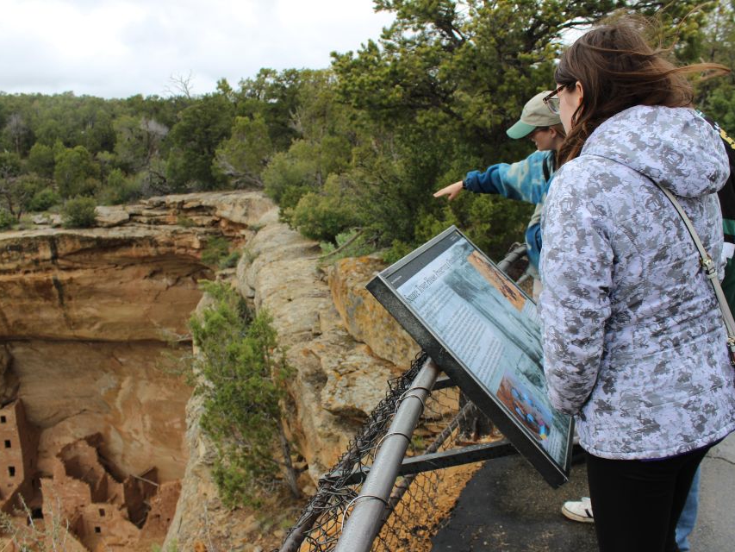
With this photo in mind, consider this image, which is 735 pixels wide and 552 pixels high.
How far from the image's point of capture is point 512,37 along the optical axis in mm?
6720

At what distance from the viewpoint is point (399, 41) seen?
7944mm

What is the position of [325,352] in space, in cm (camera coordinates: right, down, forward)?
(-45, 81, 594)

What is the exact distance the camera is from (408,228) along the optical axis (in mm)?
6678

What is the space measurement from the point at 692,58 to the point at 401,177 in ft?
13.6

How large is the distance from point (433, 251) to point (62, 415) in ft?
70.0

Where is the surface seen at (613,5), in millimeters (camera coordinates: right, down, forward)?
(2996, -3296, 6785)

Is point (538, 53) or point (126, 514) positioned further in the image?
point (126, 514)

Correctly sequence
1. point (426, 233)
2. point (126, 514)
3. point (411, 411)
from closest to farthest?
1. point (411, 411)
2. point (426, 233)
3. point (126, 514)

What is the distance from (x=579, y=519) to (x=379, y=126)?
24.3ft

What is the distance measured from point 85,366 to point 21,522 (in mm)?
5219

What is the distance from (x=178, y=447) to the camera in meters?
18.7

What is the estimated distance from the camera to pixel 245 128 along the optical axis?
843 inches

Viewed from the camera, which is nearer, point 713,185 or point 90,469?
point 713,185

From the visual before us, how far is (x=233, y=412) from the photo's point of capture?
6.33 metres

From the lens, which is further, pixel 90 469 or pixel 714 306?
pixel 90 469

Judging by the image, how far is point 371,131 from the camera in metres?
9.87

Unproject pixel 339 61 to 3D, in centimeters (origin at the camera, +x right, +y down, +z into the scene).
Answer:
(-40, -312, 813)

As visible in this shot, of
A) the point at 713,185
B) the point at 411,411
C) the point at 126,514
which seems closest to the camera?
the point at 713,185

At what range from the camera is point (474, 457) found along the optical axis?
5.63 ft

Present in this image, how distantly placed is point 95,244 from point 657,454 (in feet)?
57.1

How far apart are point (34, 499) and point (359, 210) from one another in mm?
16478

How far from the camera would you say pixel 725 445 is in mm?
2977
